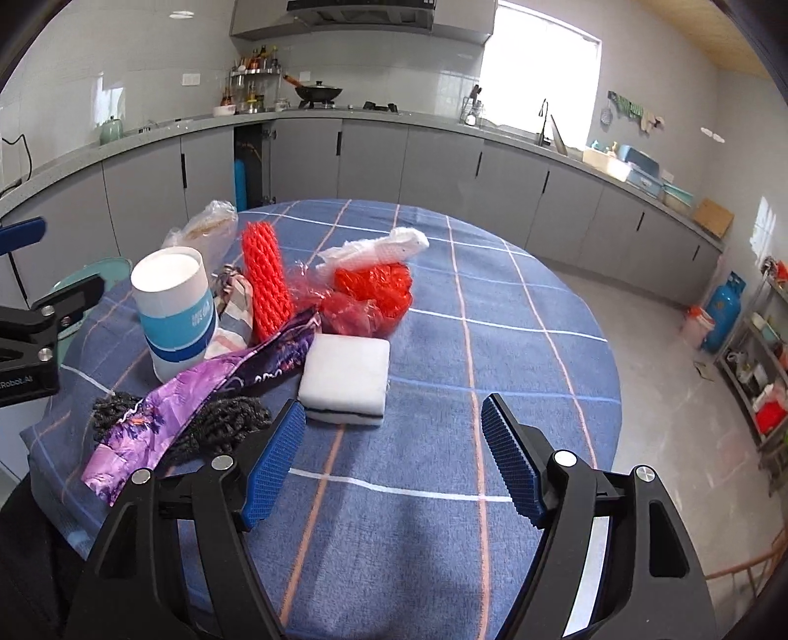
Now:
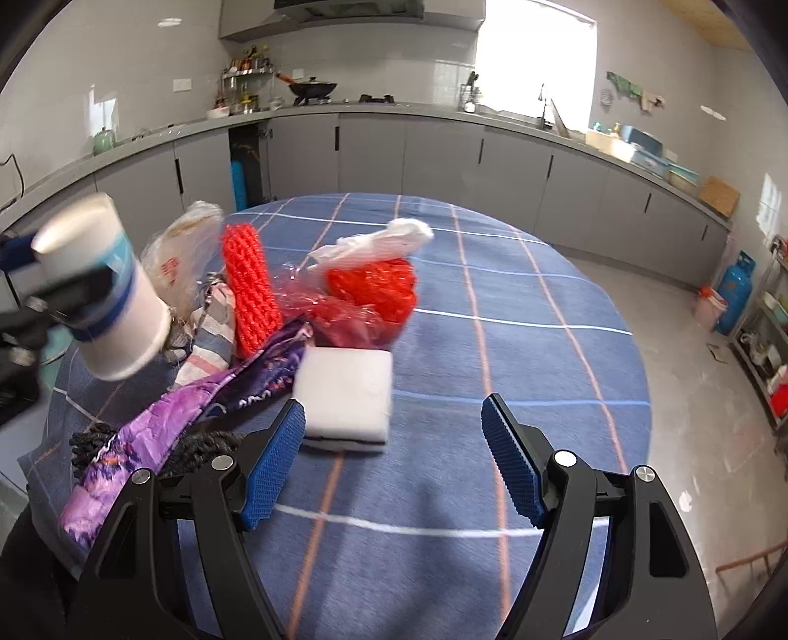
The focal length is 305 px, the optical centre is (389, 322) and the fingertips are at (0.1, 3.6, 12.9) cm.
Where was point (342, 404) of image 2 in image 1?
[345, 383]
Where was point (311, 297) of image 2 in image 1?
[318, 292]
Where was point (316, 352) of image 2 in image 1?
[324, 338]
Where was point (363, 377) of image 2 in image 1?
[364, 362]
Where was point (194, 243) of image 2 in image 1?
[211, 237]
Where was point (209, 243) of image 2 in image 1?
[225, 239]
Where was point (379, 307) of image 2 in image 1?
[379, 304]
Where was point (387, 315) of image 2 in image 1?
[386, 311]
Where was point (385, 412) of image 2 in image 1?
[382, 392]
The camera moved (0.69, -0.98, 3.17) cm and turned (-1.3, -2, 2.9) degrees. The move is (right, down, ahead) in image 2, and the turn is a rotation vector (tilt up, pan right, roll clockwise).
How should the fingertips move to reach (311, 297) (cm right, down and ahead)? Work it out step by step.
Same point in image 1: (318, 292)
Lens distortion: too large to triangulate
Depth ≈ 23.2 cm
Right of the camera ≈ -6.1 cm
Down from the camera ≈ -2.0 cm
From the fingertips = (right, down, depth) - fingertips = (-6.1, -2.0, 23.2) - (0.1, 3.6, 12.9) = (-6.2, -5.6, 10.3) cm
If I closed now, would that point be between the fingertips? no
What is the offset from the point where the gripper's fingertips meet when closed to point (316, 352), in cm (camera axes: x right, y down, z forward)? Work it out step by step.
Same point in image 1: (324, 338)
Lens distortion: small
Corrected for the turn = (324, 338) rotated by (1.3, 2, -2.9) degrees = (336, 334)
Disparity in x = 336 - 316 = 20 px
Pixels from centre = 336 - 389 = -53 px
Depth = (focal length * move right - pixels from centre * move ahead) / disparity = (305 * 0.69 - (-53) * 3.17) / 20 = (210.45 - (-168.01)) / 20 = 378.46 / 20 = 18.9 cm
Right of the camera = (x - centre x) * depth / focal length = (316 - 389) * 18.9 / 305 = -4.5 cm
Down from the camera = (y - centre y) * depth / focal length = (352 - 322) * 18.9 / 305 = 1.9 cm
From the fingertips = (right, down, depth) - fingertips = (-4.5, 1.9, 18.9) - (0.1, 3.6, 12.9) = (-4.6, -1.7, 6.0) cm
If I closed now, would that point be between the fingertips? no
